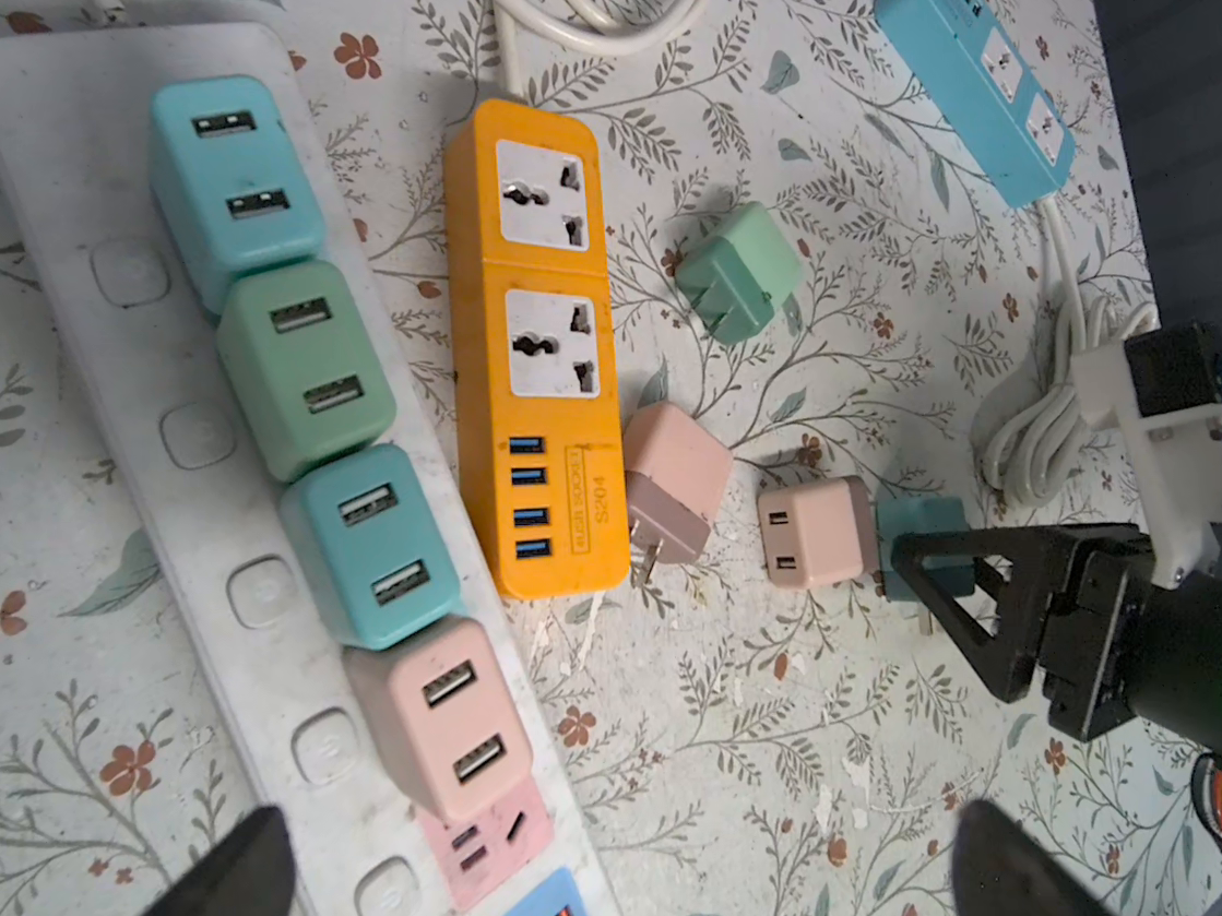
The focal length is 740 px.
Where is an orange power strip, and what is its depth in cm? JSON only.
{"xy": [544, 491], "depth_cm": 24.0}
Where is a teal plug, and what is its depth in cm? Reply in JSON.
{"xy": [740, 273], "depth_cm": 30.6}
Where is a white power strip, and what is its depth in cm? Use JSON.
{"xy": [56, 91], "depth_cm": 18.3}
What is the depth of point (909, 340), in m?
0.404
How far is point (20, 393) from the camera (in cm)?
19.5
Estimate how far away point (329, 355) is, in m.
0.166
